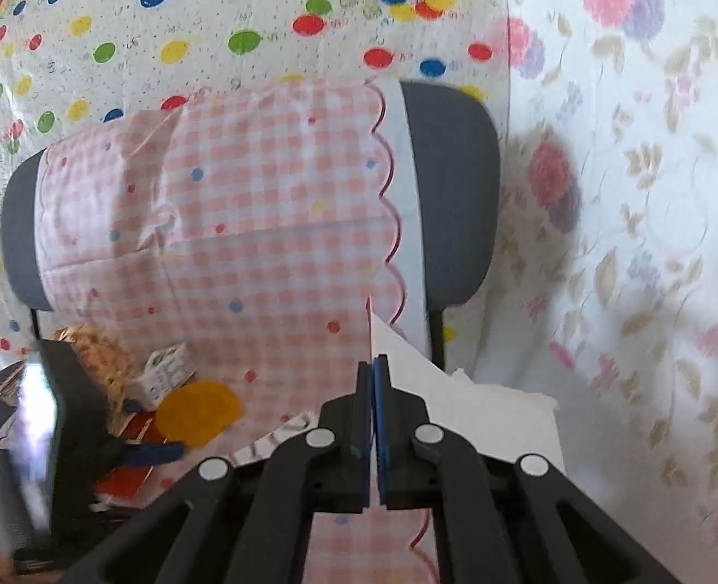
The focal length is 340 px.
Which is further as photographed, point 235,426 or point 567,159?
point 567,159

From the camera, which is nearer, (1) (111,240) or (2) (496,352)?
(1) (111,240)

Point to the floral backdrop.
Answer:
(668, 194)

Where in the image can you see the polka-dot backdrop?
[177,3]

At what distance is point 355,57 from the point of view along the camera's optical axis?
0.449 meters

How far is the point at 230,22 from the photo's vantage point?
1.253ft

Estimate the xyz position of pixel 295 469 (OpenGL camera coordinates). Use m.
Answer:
(-0.014, -0.038, -0.065)

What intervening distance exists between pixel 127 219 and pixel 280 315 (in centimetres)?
22.9

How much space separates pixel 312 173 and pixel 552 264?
1.312ft

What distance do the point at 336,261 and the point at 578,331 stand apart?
375 mm

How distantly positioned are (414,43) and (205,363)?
59.5cm

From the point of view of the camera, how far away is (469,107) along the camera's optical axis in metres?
0.323

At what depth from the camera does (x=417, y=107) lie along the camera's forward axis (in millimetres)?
324

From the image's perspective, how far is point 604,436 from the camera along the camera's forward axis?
14.11 inches

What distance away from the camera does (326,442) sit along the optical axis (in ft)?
0.243

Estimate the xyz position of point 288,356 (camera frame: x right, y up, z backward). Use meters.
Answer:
(-0.087, -0.079, -0.403)

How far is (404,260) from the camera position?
353 millimetres

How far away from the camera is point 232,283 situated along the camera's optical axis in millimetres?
368
